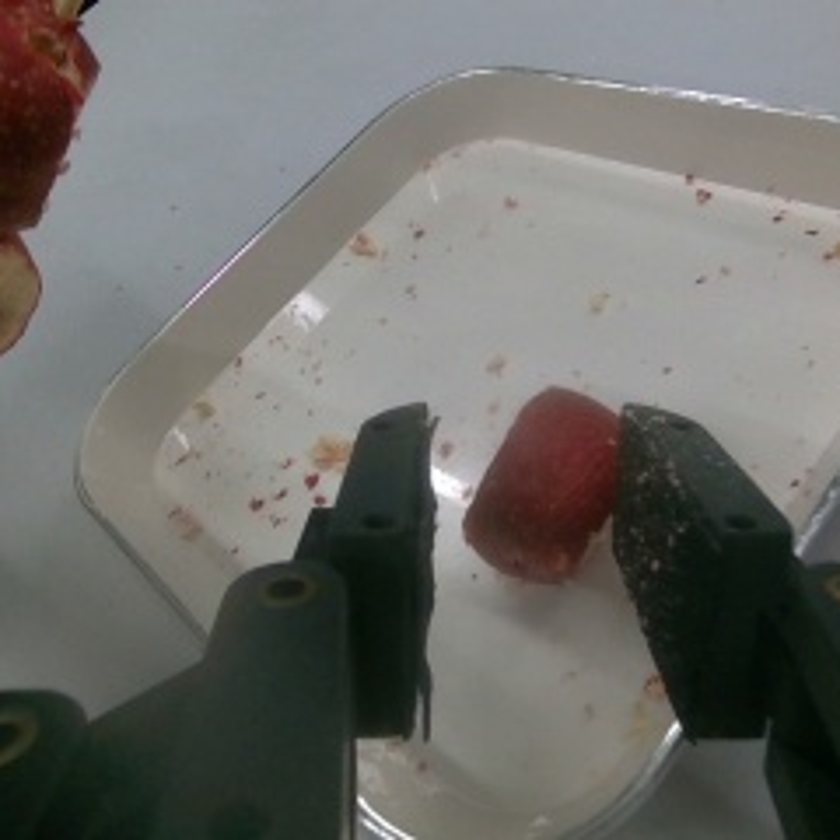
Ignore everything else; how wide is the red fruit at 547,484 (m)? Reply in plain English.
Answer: Width-wise, the red fruit at 547,484 comes in at 0.016 m.
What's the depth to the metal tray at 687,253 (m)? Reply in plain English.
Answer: From the lens, the metal tray at 687,253 is about 0.162 m away.
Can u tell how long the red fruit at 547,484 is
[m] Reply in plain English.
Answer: Measured end to end, the red fruit at 547,484 is approximately 0.026 m.
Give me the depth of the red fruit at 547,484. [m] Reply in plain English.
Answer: In camera coordinates, the red fruit at 547,484 has a depth of 0.097 m.
